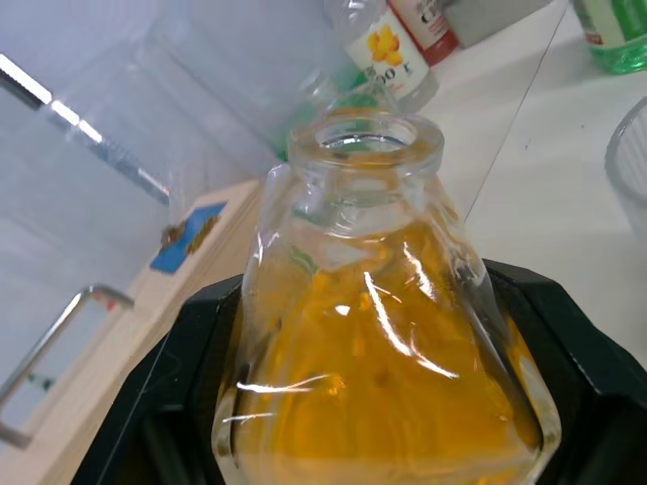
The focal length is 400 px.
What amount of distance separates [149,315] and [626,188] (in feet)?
0.75

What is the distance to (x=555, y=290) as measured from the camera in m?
0.07

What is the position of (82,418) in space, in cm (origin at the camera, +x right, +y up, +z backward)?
(-12.2, -8.9, -20.0)

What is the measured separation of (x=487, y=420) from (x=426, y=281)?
1.03 inches

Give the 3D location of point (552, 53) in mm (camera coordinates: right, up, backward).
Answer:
(203, 169, -348)

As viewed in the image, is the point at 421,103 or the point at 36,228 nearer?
the point at 36,228

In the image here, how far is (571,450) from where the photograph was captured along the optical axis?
0.06 metres

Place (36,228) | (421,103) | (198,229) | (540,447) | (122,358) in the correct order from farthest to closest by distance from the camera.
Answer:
1. (421,103)
2. (36,228)
3. (198,229)
4. (122,358)
5. (540,447)

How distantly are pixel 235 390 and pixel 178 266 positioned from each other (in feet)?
0.65

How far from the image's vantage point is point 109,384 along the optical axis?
0.20 metres

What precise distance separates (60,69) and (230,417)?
516 millimetres

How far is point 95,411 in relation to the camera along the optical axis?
200 millimetres

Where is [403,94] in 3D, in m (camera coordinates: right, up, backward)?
(0.090, 0.167, -0.446)

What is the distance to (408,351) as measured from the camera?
0.07 meters

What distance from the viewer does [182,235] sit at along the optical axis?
28.5 cm

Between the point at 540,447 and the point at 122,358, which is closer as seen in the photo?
the point at 540,447

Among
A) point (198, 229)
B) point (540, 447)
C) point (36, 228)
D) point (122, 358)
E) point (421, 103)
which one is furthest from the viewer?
point (421, 103)

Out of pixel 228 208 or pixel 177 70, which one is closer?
pixel 228 208

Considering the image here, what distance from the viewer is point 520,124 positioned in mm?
318

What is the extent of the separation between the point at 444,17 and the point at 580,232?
35.9cm

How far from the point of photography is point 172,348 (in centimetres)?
6.7

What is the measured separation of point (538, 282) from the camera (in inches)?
2.95

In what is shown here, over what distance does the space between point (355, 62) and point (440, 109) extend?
111 mm
